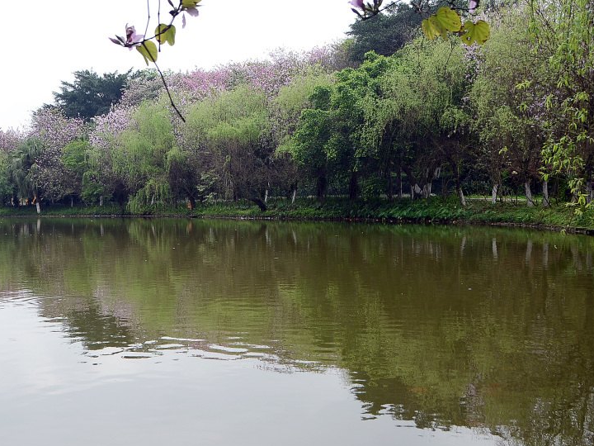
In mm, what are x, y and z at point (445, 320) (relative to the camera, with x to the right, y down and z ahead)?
(1941, 1270, 7834)

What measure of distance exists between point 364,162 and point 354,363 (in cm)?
2463

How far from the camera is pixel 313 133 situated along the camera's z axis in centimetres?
2975

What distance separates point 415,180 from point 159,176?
15.8 metres

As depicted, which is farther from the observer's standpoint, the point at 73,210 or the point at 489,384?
the point at 73,210

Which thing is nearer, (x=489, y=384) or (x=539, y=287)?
(x=489, y=384)

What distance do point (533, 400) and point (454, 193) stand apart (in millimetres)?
26202

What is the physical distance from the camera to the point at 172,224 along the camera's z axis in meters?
31.9

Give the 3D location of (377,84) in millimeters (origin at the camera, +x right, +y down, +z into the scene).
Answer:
(3934, -6825, 28956)

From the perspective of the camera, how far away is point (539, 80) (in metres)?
16.8

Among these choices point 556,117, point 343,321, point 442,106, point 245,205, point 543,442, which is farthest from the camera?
point 245,205

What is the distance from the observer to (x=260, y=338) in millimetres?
7037

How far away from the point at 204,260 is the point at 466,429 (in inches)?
420

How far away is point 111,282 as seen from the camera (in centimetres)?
1119

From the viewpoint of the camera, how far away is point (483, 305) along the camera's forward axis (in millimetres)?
8748

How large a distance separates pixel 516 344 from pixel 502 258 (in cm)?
752

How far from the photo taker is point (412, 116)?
2688 centimetres

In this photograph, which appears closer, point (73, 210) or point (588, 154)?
point (588, 154)

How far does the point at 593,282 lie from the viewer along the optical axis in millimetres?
10443

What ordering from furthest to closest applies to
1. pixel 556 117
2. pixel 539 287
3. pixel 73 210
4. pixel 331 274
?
pixel 73 210 → pixel 556 117 → pixel 331 274 → pixel 539 287

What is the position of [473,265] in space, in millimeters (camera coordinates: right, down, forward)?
(3756, 902, 12777)

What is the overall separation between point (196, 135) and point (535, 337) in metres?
29.0

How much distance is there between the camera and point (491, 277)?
11117mm
